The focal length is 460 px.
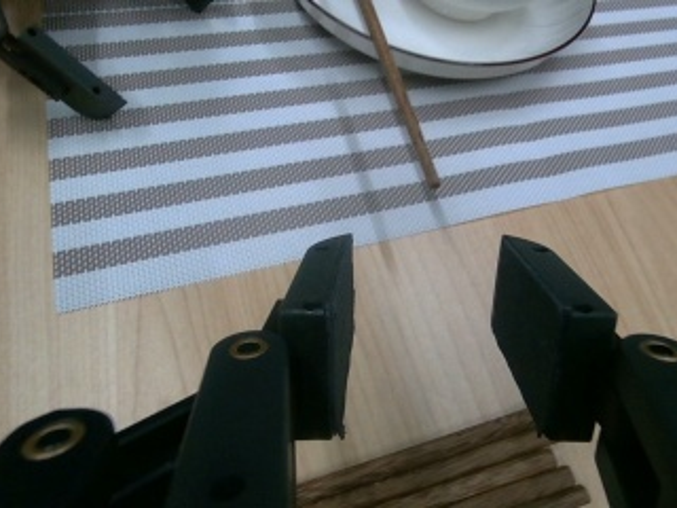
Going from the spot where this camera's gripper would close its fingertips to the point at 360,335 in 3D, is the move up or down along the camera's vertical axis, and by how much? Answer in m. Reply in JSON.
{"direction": "down", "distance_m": 0.025}

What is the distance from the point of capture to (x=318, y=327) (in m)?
0.071

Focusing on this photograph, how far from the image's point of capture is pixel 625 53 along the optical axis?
26.9 centimetres

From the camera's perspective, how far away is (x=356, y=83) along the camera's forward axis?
9.38 inches

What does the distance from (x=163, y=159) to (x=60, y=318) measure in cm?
7.7

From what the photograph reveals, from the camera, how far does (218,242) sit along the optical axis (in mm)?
192

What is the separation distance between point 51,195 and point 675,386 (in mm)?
216

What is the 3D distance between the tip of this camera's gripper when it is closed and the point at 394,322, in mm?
75

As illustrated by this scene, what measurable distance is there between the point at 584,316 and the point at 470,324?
0.394ft

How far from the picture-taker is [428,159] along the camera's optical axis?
0.206m

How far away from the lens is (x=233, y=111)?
0.224 m

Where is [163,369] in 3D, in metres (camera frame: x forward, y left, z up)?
(0.170, 0.062, -0.041)

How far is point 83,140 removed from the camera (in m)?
0.210

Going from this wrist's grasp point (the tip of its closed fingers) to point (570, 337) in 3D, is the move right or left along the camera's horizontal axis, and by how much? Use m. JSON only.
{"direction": "right", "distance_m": 0.017}

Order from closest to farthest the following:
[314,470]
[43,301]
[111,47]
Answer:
[314,470], [43,301], [111,47]

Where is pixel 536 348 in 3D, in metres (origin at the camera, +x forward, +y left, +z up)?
(0.077, -0.034, -0.016)

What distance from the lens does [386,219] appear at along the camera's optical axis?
0.203 metres

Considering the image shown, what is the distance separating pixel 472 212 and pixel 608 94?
12.7 cm

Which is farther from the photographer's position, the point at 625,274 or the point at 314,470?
the point at 625,274

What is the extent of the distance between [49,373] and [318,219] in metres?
0.112

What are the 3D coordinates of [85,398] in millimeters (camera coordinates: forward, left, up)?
(164, 85, -49)

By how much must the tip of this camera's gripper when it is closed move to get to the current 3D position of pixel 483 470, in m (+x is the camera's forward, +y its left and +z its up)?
(0.044, -0.031, -0.069)

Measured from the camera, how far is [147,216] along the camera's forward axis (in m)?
0.195

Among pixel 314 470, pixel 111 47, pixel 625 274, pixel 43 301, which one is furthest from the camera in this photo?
pixel 111 47

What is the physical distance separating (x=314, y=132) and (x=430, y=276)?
0.089 metres

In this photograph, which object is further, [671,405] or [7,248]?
[7,248]
